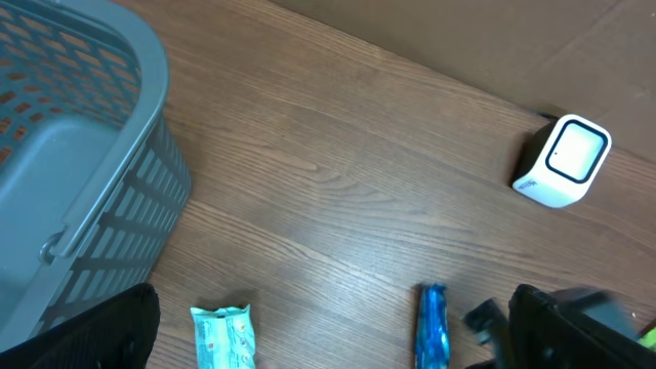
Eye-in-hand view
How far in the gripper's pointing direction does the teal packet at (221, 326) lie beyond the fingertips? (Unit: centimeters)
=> Approx. 22 cm
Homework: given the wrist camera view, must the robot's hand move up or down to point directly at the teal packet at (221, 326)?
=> Down
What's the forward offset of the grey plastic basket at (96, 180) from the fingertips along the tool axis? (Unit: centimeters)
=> Approx. 12 cm
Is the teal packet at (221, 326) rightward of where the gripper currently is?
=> No
